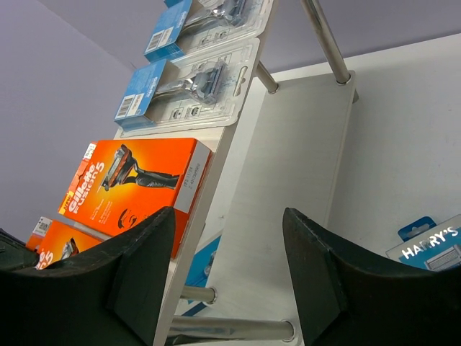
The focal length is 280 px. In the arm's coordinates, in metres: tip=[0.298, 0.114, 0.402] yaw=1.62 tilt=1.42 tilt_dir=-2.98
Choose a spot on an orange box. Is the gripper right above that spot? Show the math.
Orange box: pixel (130, 178)
Spot straight below the gripper: (379, 287)
Offset right in the image ≈ -0.136 m
Offset up in the image ≈ 0.072 m
Image right, in the arm's axes = (cos(yaw), sin(yaw)) = (cos(1.62), sin(1.62)) = (-0.049, 0.999)
Image up, in the arm's axes = (-sin(yaw), cos(yaw)) = (-0.999, -0.049)
Move = offset right * image right + offset up * image up = -0.136 * (-0.049, 0.999) + 0.072 * (-0.999, -0.049) = (-0.065, -0.139) m
Target = tip + move = (0.298, 0.114) + (-0.065, -0.139) = (0.233, -0.025) m
Length of the move = sqrt((-0.065)^2 + (-0.139)^2) = 0.153 m
Lined up (within 0.02 m)? 0.153 >= 0.02, so no
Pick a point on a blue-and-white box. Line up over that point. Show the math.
Blue-and-white box: pixel (163, 46)
Spot straight below the gripper: (379, 287)
Offset right in the image ≈ -0.121 m
Offset up in the image ≈ 0.259 m
Image right, in the arm's axes = (cos(yaw), sin(yaw)) = (cos(1.62), sin(1.62)) = (-0.049, 0.999)
Image up, in the arm's axes = (-sin(yaw), cos(yaw)) = (-0.999, -0.049)
Move = offset right * image right + offset up * image up = -0.121 * (-0.049, 0.999) + 0.259 * (-0.999, -0.049) = (-0.253, -0.134) m
Target = tip + move = (0.298, 0.114) + (-0.253, -0.134) = (0.045, -0.020) m
Length of the move = sqrt((-0.253)^2 + (-0.134)^2) = 0.286 m
Lined up to begin with (within 0.02 m)? 0.286 >= 0.02, so no
